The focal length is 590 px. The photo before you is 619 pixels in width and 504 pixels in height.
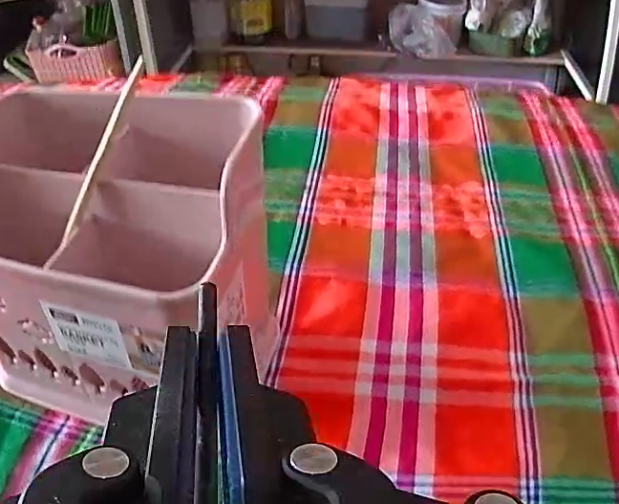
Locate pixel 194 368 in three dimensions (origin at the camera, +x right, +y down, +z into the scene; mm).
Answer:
(-20, 21, 104)

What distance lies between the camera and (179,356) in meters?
0.10

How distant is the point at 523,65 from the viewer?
1386 mm

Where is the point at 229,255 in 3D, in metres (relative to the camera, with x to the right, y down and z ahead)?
(-0.031, 0.002, 0.226)

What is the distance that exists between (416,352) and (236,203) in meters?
0.15

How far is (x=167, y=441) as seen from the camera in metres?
0.09

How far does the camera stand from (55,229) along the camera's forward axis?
0.26 meters

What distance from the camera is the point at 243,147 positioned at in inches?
8.78

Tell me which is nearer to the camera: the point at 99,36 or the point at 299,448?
the point at 299,448

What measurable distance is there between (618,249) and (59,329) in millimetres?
353

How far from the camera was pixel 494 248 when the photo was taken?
38.0 cm

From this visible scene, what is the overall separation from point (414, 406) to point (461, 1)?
132.9 cm

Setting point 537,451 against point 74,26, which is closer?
point 537,451

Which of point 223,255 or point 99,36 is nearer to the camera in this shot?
point 223,255

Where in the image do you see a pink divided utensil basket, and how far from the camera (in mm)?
[233,186], 218 mm

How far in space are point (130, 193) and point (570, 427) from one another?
0.800 feet

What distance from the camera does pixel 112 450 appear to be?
7.9 cm

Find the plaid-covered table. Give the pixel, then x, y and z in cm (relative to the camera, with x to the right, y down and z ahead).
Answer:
[491, 273], at (11.6, 1.5, 36.2)

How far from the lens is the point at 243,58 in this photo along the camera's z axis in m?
1.51
